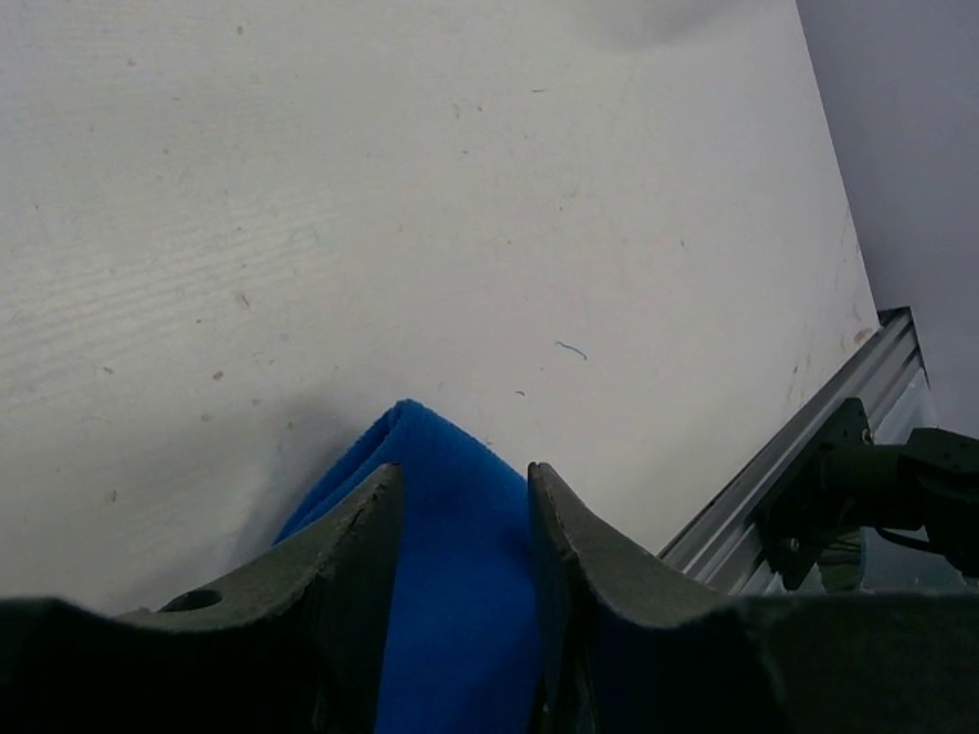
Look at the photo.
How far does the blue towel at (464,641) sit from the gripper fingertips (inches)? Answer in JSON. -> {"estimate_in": 5}
